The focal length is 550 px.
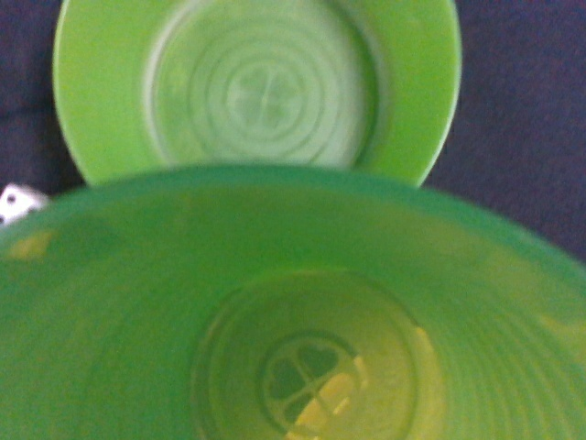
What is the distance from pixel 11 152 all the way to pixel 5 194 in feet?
0.066

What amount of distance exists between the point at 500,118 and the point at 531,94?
14 millimetres

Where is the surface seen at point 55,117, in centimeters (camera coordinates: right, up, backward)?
(-9.0, 3.9, -21.1)

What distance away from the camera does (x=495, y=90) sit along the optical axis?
0.692ft

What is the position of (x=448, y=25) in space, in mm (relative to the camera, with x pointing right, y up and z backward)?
(45, 57, -165)

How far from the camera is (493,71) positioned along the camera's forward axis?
0.211 metres

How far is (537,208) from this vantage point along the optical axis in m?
0.211

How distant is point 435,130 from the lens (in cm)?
16.9

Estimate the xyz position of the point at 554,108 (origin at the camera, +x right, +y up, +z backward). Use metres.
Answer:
(0.098, 0.042, -0.211)

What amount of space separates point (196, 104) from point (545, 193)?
135mm

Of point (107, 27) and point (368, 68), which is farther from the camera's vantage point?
point (368, 68)

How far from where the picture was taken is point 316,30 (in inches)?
8.21

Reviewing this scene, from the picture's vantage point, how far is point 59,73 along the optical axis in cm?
17.0

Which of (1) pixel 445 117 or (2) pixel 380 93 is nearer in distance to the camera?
(1) pixel 445 117

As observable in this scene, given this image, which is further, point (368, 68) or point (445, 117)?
point (368, 68)

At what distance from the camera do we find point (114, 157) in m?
0.185

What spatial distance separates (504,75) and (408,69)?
0.046 meters

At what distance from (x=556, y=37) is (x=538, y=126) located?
3.4 centimetres

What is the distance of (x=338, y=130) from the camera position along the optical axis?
0.686ft

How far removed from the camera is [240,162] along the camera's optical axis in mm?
204

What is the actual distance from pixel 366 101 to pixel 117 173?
9.3cm
